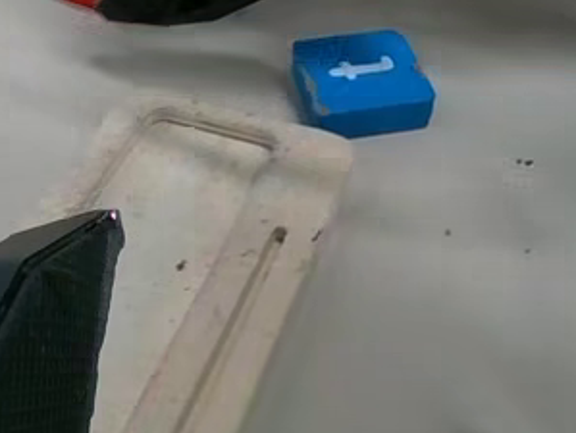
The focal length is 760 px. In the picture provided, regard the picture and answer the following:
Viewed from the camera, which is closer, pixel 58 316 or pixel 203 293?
pixel 58 316

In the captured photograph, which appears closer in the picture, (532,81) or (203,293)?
(203,293)

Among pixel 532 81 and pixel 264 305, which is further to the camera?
pixel 532 81

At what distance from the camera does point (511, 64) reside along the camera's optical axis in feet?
0.684

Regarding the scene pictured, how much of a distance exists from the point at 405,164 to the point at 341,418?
0.069 metres

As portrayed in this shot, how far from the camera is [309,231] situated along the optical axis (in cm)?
16.2

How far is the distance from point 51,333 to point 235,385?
0.062 metres

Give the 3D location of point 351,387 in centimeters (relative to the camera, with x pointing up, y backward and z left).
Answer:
(-3.1, -14.0, -1.2)

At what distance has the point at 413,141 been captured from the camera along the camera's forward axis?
0.187 metres

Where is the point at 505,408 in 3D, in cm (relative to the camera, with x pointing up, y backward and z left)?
(-3.5, -13.8, -4.0)

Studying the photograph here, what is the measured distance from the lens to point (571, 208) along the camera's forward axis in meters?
0.172

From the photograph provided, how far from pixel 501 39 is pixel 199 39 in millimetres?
87

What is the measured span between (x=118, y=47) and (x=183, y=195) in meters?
0.062

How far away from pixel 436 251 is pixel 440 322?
0.019m

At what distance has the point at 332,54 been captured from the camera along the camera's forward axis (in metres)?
0.196

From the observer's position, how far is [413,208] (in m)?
0.172

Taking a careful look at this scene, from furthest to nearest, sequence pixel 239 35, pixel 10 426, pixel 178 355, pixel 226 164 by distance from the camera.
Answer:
1. pixel 239 35
2. pixel 226 164
3. pixel 178 355
4. pixel 10 426

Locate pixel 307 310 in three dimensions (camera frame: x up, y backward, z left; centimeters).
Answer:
(-1.9, -15.2, -0.4)

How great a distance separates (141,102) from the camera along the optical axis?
0.193 m

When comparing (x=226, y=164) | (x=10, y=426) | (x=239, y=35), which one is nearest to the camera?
(x=10, y=426)

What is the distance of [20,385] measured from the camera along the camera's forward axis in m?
0.072

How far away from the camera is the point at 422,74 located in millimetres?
190

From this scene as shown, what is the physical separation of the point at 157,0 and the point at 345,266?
0.310ft
